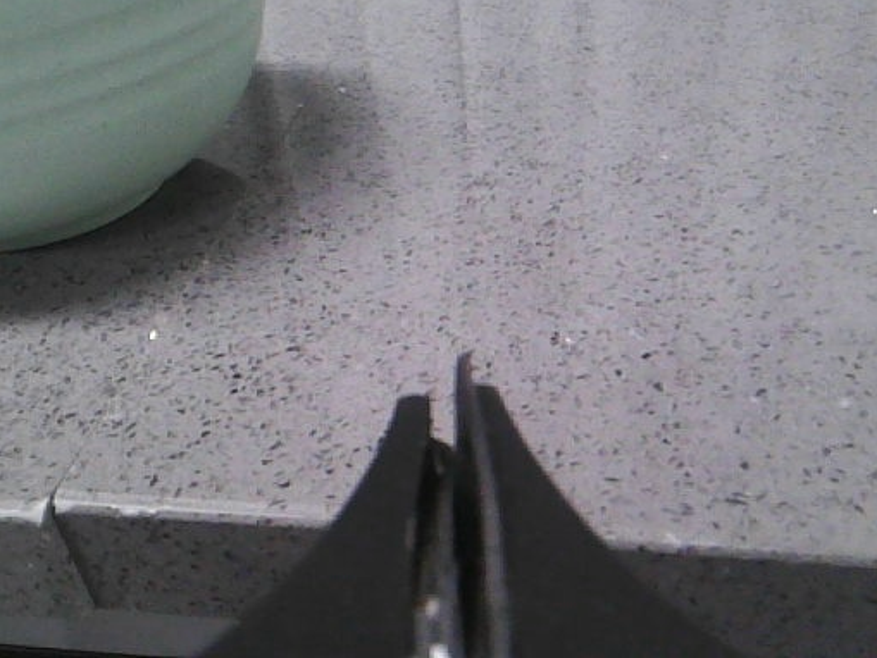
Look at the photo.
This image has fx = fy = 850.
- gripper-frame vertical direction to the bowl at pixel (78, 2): up
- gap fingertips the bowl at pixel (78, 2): 15.5 cm
